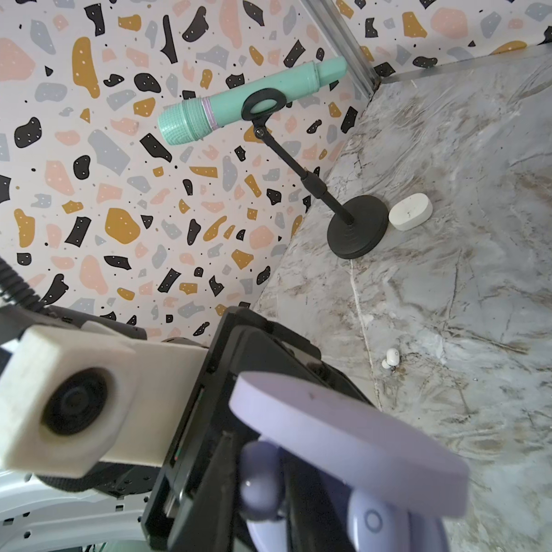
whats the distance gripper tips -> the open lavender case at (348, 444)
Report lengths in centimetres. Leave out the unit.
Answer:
4.3
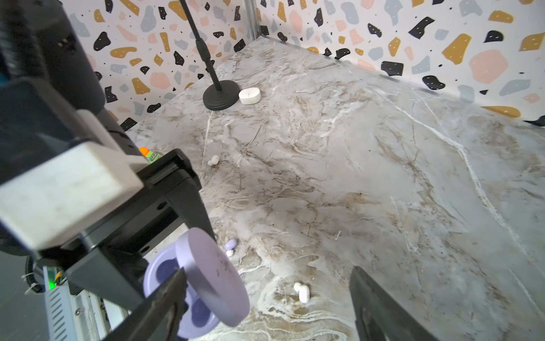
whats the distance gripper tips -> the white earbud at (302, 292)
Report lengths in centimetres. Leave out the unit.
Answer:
22.3
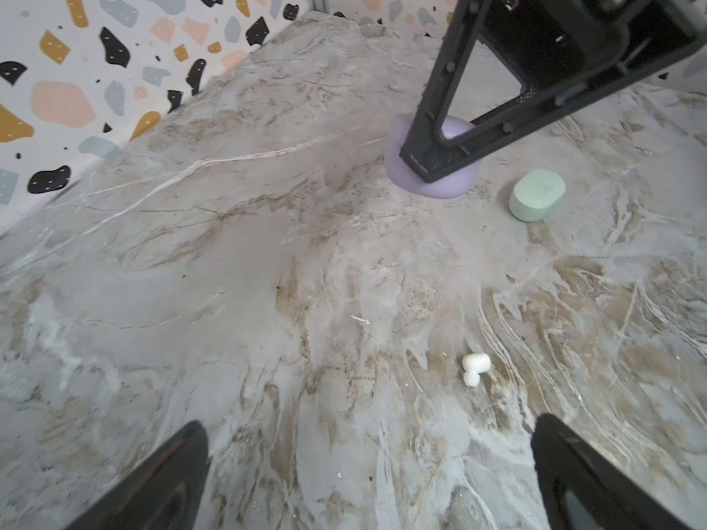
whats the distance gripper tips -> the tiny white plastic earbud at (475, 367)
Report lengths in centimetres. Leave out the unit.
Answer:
18.7
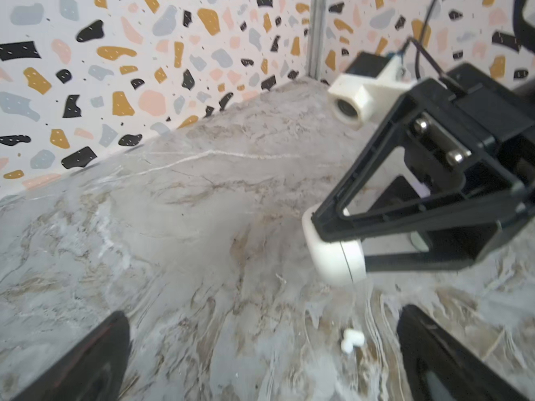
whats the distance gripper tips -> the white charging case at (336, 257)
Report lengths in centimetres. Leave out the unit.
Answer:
6.1
